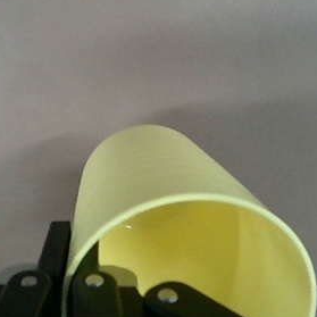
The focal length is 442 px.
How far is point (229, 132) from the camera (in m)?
0.26
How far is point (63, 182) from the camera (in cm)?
25.7
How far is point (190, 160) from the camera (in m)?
0.15
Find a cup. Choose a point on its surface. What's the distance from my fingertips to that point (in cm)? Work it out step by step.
Where the fingertips would meet: pixel (72, 265), depth ≈ 16.4 cm
Cup: pixel (188, 242), depth ≈ 18.7 cm
Ahead = object depth - fingertip depth = 18.7 - 16.4 = 2.3 cm
Right of the fingertips ≈ 4.8 cm
Down from the fingertips ≈ -0.1 cm
Distance = sqrt(ahead^2 + right^2 + down^2) = sqrt(2.3^2 + 4.8^2 + (-0.1)^2) = 5.3 cm
